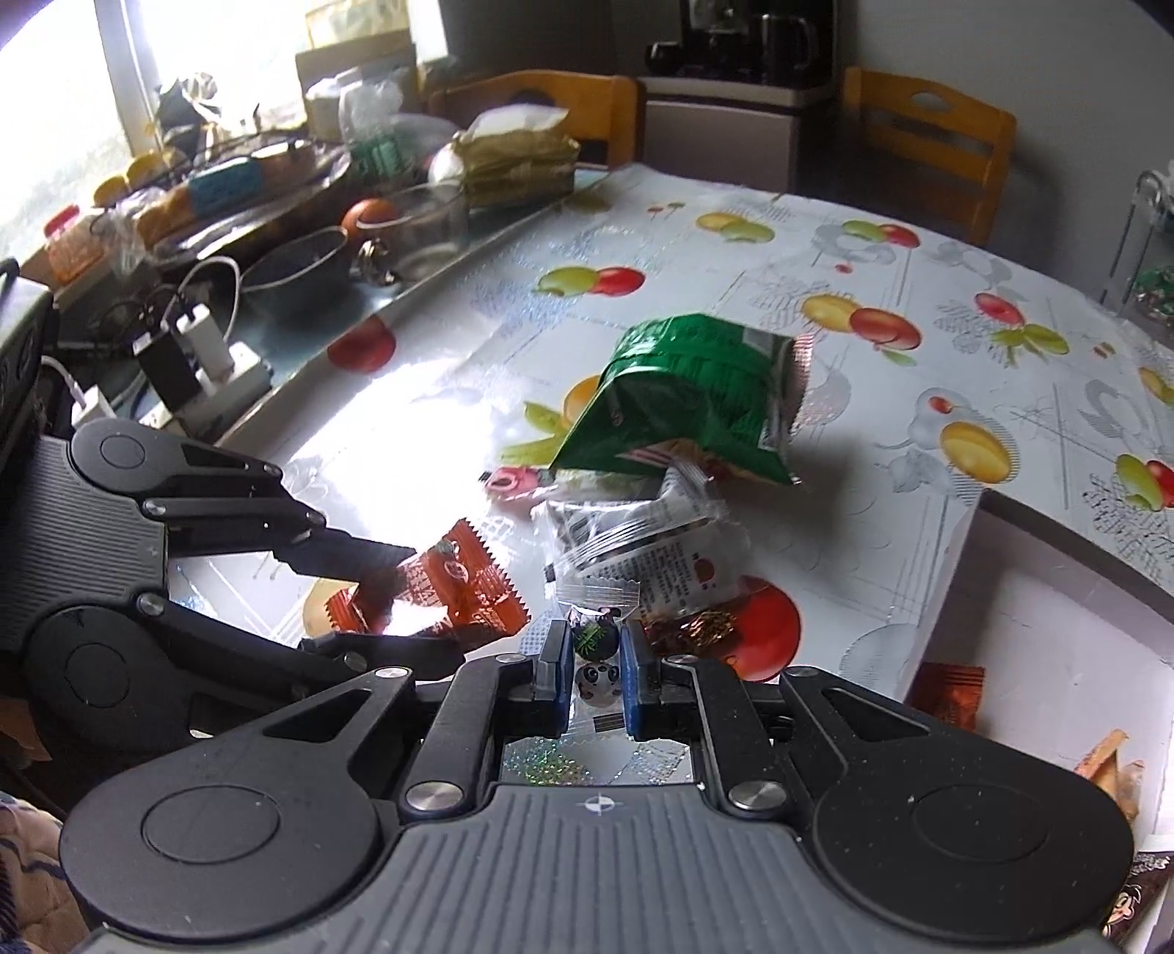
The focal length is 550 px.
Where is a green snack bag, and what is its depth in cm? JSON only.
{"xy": [703, 389], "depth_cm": 24.2}
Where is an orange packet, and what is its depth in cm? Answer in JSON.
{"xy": [947, 690], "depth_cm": 18.6}
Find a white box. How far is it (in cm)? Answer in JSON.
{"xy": [1029, 617], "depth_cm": 21.2}
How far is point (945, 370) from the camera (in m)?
0.343
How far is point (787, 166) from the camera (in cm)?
95.5
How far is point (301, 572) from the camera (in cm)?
18.0
